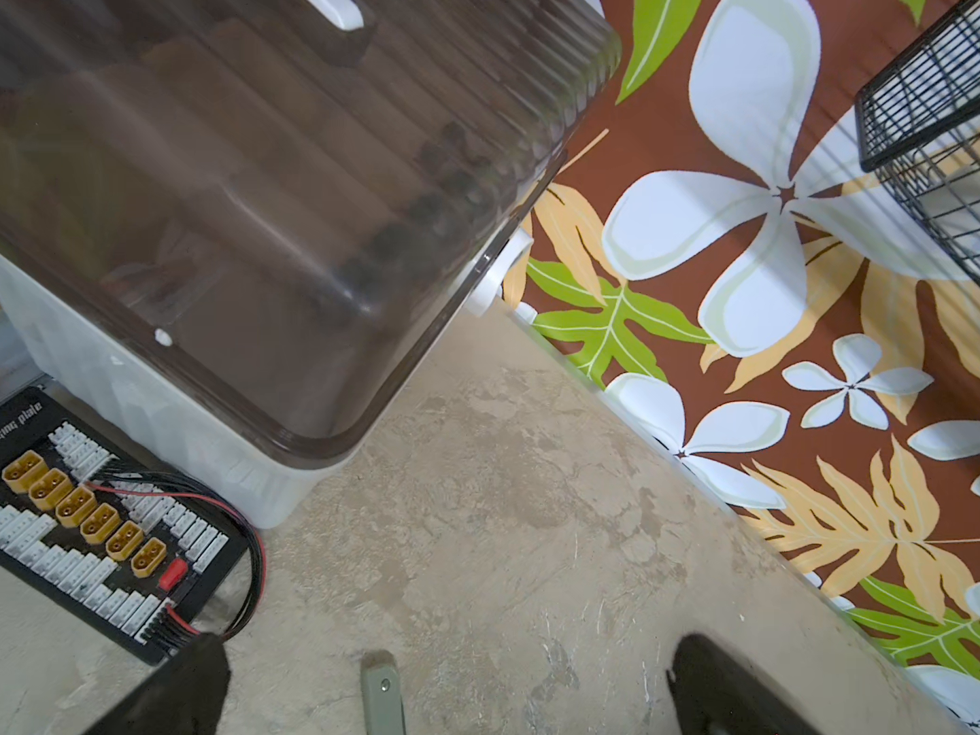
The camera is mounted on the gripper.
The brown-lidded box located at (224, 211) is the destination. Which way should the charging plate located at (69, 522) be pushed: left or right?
Right
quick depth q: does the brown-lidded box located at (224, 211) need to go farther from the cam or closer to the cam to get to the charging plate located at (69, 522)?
Farther
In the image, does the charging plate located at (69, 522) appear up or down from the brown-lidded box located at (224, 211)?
Down
